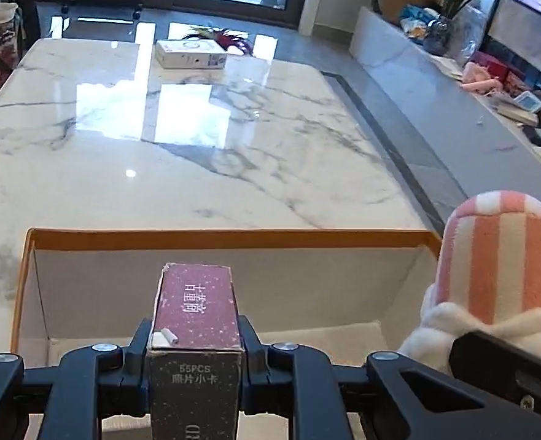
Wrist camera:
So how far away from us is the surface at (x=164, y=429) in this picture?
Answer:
Depth: 0.100 metres.
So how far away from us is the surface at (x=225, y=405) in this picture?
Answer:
Depth: 0.099 metres.
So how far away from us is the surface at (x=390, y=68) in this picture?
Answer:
Depth: 2.120 metres.
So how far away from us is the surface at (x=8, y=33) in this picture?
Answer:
Depth: 1.154 metres.
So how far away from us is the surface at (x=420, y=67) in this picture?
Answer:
Depth: 1.860 metres.
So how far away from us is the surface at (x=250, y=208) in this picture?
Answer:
Depth: 0.505 metres.
